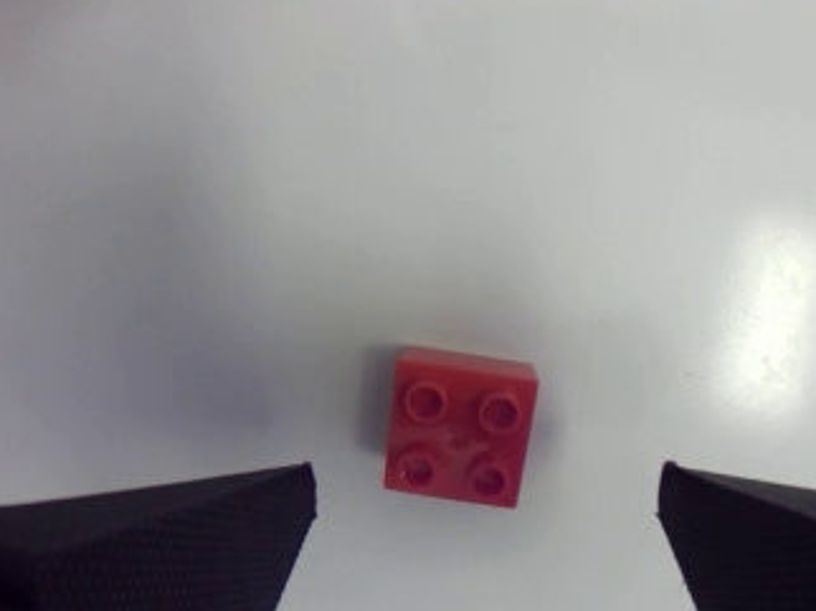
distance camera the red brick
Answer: roughly 12.6 centimetres
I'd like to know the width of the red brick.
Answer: roughly 3.1 centimetres
